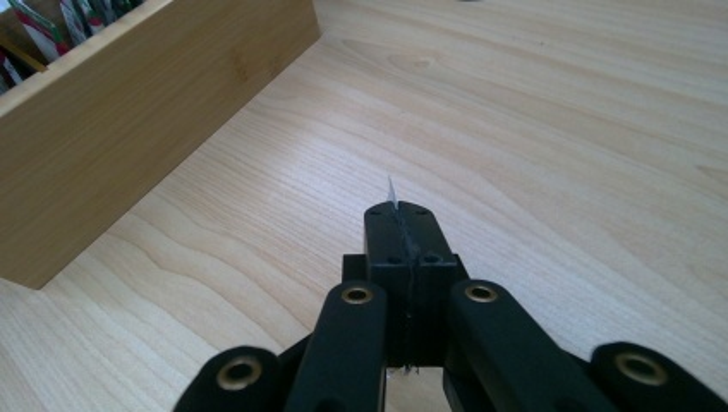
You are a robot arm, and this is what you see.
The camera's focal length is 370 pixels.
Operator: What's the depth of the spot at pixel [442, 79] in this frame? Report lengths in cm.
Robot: I'd say 23.2cm.
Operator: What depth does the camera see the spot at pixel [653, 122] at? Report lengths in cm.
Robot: 19.6cm, roughly.
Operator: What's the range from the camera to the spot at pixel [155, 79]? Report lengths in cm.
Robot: Somewhere near 18.7cm.
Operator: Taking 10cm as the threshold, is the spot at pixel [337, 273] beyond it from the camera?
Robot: yes
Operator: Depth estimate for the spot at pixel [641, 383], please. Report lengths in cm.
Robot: Depth: 5.1cm.
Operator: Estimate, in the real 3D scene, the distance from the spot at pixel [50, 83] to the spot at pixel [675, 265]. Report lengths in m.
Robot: Just about 0.272m.
